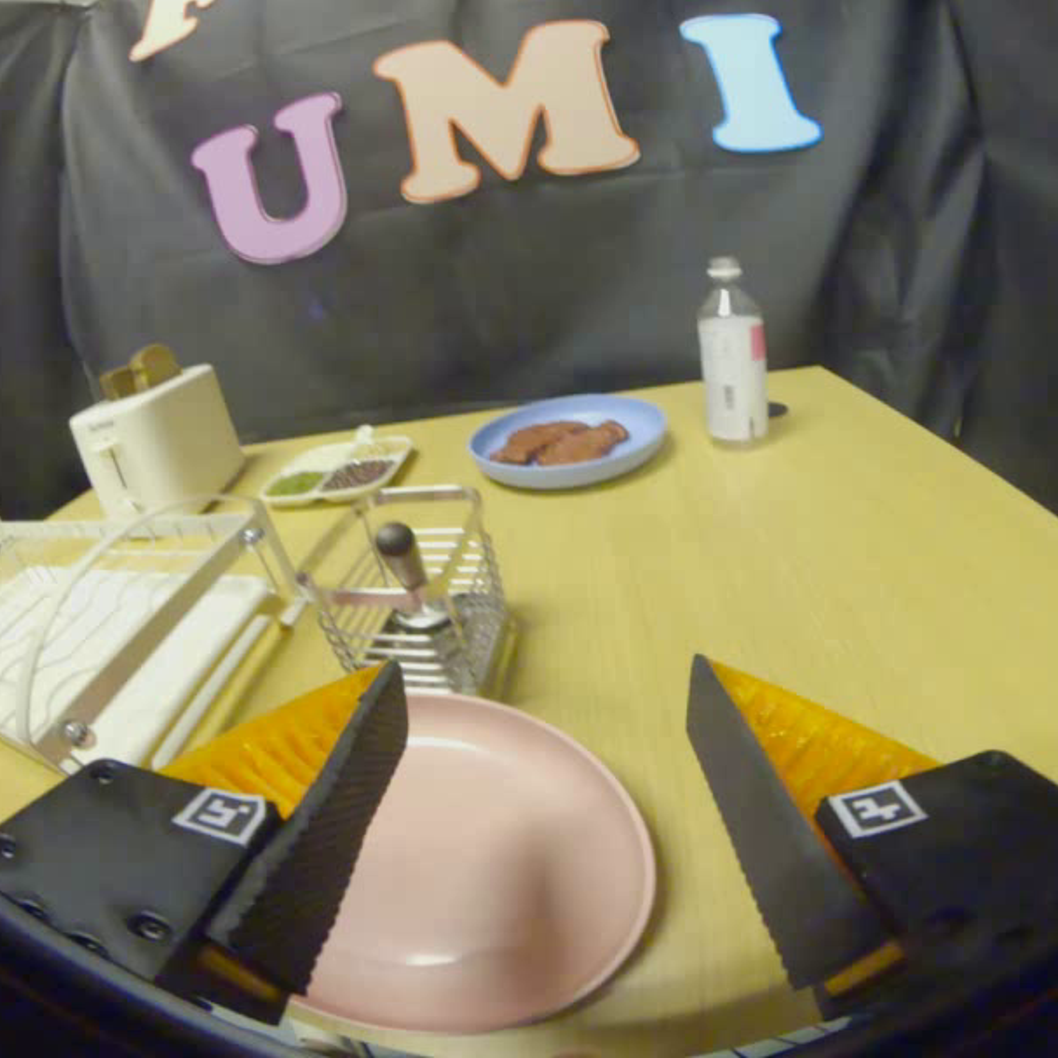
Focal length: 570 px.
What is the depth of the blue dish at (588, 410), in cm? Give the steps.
True size ≈ 20.5 cm
Edges: (472, 454), (667, 430)
Size in pixels = √((667 − 472)² + (454 − 430)²) = 196 px
Depth = focal length × true size ÷ size in pixels = 570 × 20.5 ÷ 196 = 59.6 cm
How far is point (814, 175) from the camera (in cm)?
69.2
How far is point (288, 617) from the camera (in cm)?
37.3
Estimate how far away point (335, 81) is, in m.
0.659
